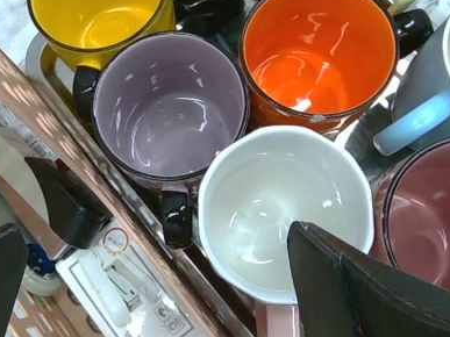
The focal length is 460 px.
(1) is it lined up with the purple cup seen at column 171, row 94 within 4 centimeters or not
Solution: No.
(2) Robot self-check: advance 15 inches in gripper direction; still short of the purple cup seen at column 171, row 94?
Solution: No.
